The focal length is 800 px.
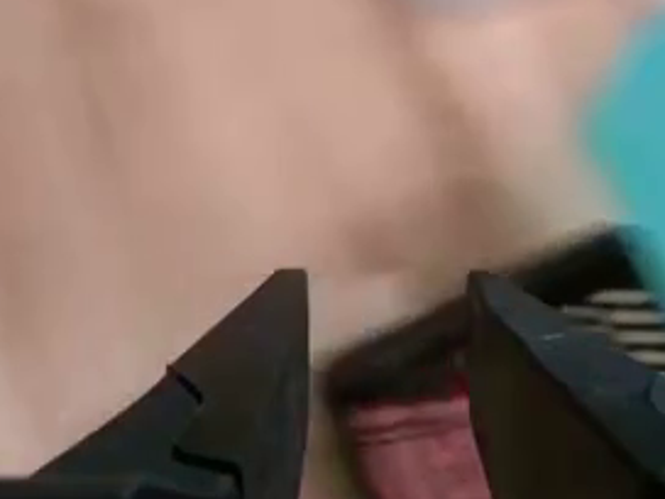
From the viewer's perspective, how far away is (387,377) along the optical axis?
0.253 meters

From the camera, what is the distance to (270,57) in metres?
0.292

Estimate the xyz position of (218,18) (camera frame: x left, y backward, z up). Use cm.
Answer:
(4.2, -29.1, 8.6)

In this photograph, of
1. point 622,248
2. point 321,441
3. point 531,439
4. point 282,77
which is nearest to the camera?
point 531,439

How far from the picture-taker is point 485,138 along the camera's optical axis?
0.299 m

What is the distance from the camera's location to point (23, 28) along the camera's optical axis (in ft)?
0.913

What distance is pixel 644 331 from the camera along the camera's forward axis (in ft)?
0.803

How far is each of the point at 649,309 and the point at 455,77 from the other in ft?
0.375

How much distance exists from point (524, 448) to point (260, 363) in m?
0.030

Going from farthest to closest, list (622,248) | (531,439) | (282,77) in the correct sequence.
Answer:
(282,77), (622,248), (531,439)

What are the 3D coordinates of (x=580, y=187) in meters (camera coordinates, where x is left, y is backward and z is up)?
(-0.094, -0.301, 0.024)

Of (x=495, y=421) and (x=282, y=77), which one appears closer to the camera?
(x=495, y=421)

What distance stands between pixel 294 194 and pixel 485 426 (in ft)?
0.625

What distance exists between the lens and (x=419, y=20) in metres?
0.305

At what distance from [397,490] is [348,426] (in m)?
0.025

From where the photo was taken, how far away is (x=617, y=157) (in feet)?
1.002

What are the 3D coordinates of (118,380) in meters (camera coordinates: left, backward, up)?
(0.069, -0.260, -0.041)

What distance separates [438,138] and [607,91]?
71 mm

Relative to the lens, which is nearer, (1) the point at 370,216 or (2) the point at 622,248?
(2) the point at 622,248

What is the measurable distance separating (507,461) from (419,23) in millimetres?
241

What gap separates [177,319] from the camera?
10.50 inches

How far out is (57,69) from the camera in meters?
0.277

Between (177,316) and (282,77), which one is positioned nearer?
(177,316)
